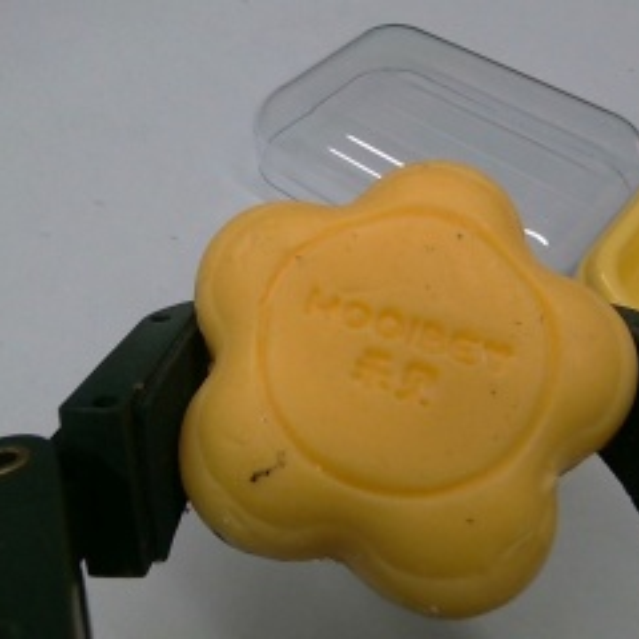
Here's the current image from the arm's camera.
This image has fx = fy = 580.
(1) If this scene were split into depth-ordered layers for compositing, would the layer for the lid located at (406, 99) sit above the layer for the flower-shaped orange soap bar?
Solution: No
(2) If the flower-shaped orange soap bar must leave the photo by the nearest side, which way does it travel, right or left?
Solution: Right
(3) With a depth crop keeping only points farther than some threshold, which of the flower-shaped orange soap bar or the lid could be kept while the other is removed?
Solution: The lid
